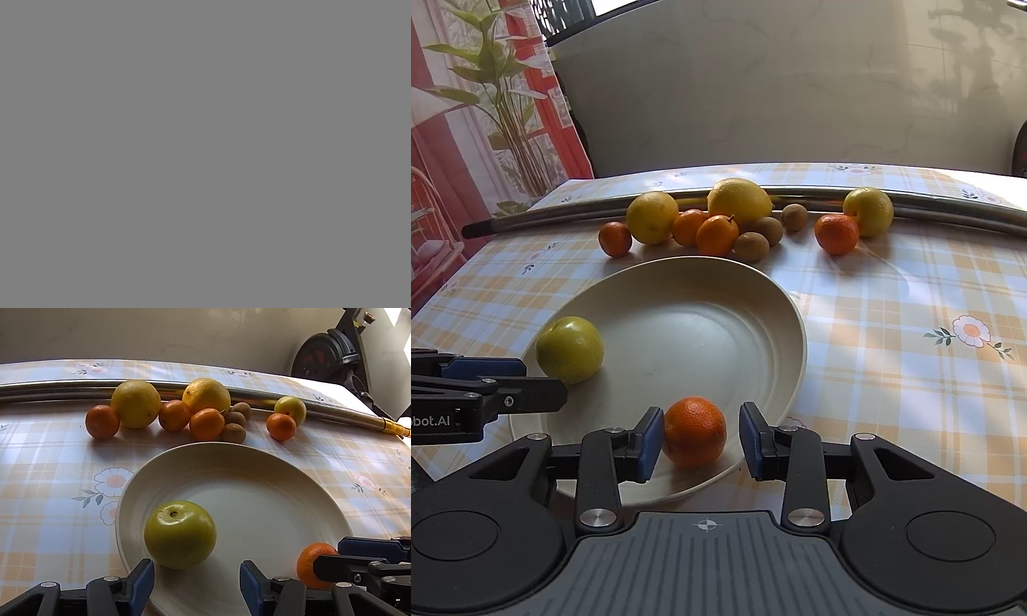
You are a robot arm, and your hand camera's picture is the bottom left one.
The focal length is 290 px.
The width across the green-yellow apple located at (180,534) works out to 4.6 cm.
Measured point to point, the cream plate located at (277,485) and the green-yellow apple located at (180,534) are 14.6 cm apart.
